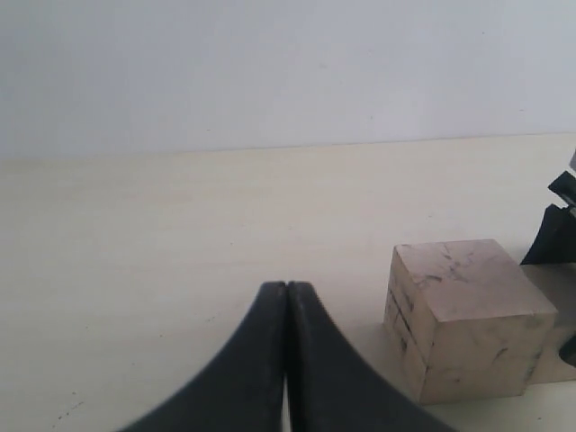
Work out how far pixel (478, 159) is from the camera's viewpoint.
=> Roughly 64.1cm from the viewpoint.
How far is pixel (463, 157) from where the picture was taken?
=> I'd say 64.7cm.
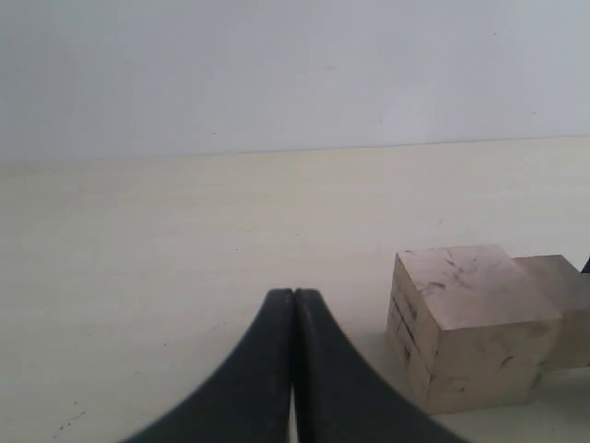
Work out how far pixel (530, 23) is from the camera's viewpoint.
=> Roughly 63.2cm from the viewpoint.
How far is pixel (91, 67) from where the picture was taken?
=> I'd say 61.2cm.
